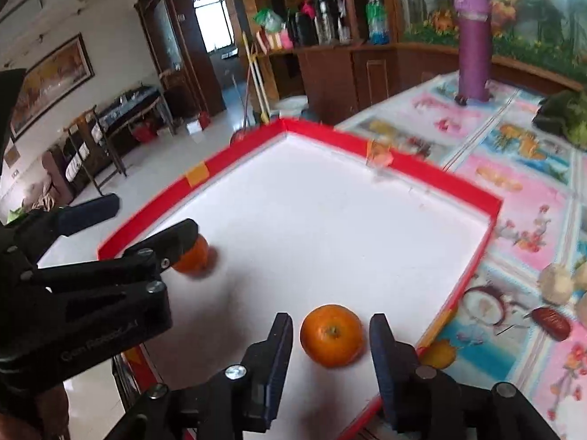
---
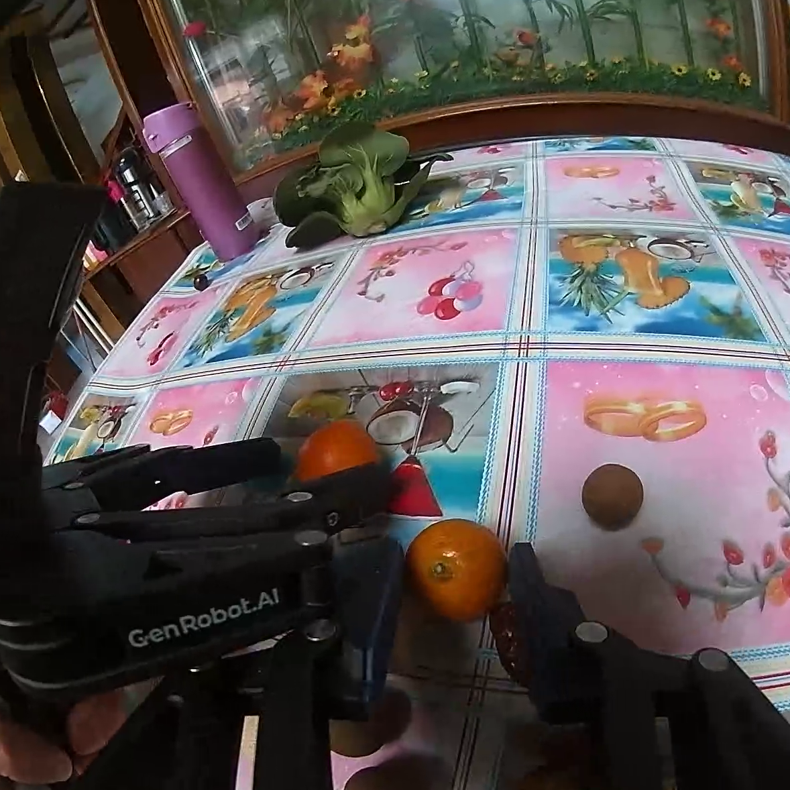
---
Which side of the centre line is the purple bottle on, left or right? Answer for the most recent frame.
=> left
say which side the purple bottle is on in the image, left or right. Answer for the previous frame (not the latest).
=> right
